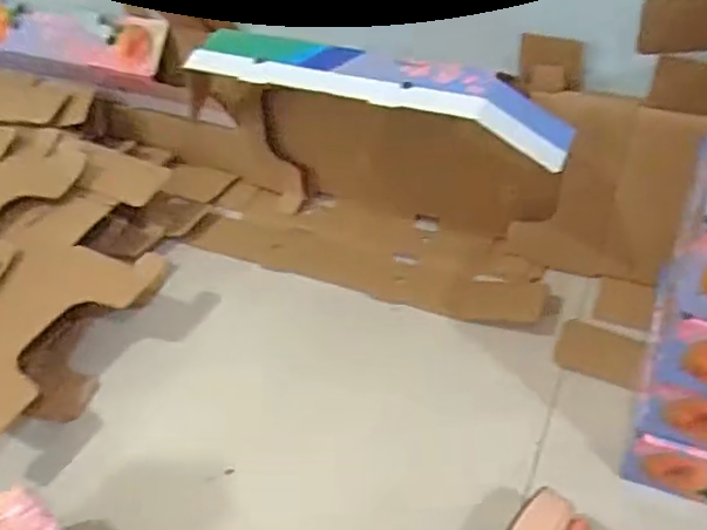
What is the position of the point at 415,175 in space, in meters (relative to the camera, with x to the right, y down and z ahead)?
(0.092, -0.133, 0.988)

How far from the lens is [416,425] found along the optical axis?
0.780 metres

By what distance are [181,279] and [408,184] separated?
359 mm

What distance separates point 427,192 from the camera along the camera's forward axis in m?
1.001

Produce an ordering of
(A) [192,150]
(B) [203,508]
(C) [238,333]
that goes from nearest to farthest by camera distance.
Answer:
(B) [203,508] → (C) [238,333] → (A) [192,150]

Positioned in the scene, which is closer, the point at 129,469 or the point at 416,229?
the point at 129,469

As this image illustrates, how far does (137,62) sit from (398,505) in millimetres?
762

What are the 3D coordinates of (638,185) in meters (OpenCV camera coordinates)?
(0.358, -0.099, 0.822)

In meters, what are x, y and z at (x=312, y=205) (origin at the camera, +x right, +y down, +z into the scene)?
(-0.064, -0.094, 1.066)

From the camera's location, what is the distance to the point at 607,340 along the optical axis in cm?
79.8

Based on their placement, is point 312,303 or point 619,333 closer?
point 619,333

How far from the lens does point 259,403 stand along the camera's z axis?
0.810 meters

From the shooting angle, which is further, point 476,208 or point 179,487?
point 476,208

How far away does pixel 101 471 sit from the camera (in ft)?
2.501

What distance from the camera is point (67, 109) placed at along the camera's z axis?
1.121 m

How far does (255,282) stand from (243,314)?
0.058 metres

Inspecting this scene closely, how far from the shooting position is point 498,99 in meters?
0.745

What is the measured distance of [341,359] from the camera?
0.853 meters

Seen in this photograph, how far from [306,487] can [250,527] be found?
69 mm

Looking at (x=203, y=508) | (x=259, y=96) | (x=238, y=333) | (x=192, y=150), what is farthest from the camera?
(x=192, y=150)

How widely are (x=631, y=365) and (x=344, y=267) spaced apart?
432 millimetres

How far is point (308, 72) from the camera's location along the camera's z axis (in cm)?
82.1

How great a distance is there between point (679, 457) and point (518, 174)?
0.419m
